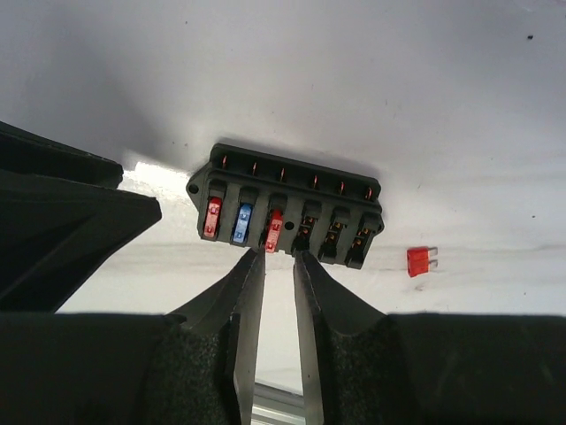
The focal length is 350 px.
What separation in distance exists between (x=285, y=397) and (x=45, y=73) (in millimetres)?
272

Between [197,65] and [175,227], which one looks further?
[175,227]

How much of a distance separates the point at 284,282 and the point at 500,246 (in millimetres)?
137

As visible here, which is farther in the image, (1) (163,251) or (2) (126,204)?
(1) (163,251)

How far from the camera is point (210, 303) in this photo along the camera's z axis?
0.282 ft

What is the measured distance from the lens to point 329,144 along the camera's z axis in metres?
0.179

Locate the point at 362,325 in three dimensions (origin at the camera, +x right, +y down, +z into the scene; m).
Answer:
(0.016, 0.023, 0.071)

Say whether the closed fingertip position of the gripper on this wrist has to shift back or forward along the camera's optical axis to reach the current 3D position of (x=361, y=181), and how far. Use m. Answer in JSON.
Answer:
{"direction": "forward", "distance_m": 0.032}

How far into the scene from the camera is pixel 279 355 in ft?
0.852

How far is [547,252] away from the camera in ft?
0.715

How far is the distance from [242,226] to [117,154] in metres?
0.079

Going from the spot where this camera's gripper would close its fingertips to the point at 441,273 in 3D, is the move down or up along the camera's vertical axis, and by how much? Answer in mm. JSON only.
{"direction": "down", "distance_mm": 20}

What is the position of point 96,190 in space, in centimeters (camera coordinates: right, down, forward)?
(-7.0, -0.9, 12.8)

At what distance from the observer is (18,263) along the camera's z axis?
114 millimetres

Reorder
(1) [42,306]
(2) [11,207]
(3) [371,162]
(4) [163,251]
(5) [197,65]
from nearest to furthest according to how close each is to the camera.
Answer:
(2) [11,207] → (1) [42,306] → (5) [197,65] → (3) [371,162] → (4) [163,251]

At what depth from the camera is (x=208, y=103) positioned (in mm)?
167

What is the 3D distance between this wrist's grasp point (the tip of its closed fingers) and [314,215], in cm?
3.1

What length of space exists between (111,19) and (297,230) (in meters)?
0.126

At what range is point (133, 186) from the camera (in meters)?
0.190

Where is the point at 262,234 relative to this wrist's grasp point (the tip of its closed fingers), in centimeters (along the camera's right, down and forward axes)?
(-0.6, -0.8, 2.2)

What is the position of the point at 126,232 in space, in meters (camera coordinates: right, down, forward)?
(-0.067, 0.007, 0.147)

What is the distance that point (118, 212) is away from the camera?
137mm

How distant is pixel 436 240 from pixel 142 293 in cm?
19.1

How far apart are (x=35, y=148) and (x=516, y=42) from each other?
0.706 feet

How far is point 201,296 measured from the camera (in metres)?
0.092

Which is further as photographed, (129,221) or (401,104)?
(401,104)

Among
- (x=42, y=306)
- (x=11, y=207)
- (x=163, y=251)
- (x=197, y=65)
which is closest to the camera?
(x=11, y=207)
